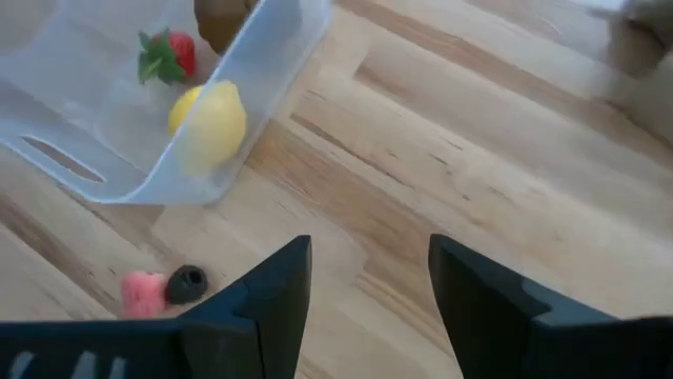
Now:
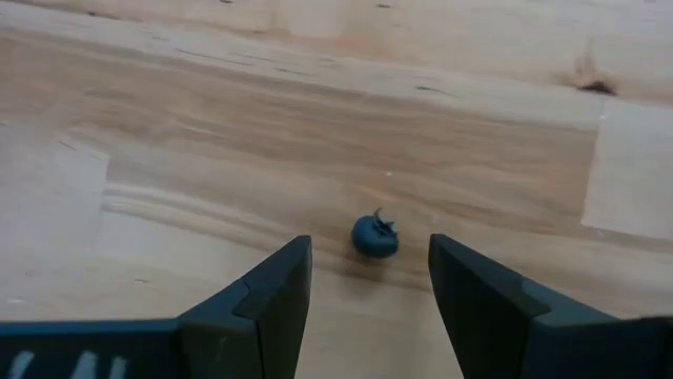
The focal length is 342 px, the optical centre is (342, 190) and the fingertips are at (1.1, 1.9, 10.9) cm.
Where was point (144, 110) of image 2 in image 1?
[397, 237]
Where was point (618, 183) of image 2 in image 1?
out of view
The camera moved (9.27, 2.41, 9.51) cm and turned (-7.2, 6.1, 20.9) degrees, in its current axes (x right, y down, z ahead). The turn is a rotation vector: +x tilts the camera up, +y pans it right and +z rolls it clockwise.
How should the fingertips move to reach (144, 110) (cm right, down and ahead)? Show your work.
In image 1: (397, 237)
Lens distortion: small
Without the rotation = (397, 237) rotated by (7.2, -6.1, -20.9) degrees = (366, 179)
Shift in x = 366 − 144 = 222 px
Pixels from centre = 366 − 342 = 24 px
Depth = (focal length × move right − pixels from centre × move ahead) / shift = (342 × 9.27 − 24 × 9.51) / 222 = (3170.34 − 228.24) / 222 = 2942.1 / 222 = 13.3 cm
Right of the camera = (x − centre x) × depth / focal length = (144 − 342) × 13.3 / 342 = -7.7 cm
Down from the camera = (y − centre y) × depth / focal length = (110 − 190) × 13.3 / 342 = -3.1 cm
Offset = (right, down, depth) − fingertips = (-7.7, -3.1, 13.3) − (1.1, 1.9, 10.9) = (-8.8, -5.0, 2.4) cm
Is that point where the fingertips would close? no
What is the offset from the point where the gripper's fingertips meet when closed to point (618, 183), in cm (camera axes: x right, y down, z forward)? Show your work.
In image 1: out of view, so can't triangulate
Estimated depth ≈ 11.8 cm
Right of the camera ≈ 9.7 cm
Down from the camera ≈ -0.2 cm
Offset = (right, down, depth) − fingertips = (9.7, -0.2, 11.8) − (1.1, 1.9, 10.9) = (8.6, -2.1, 0.9) cm
Is that point where the fingertips would close? no
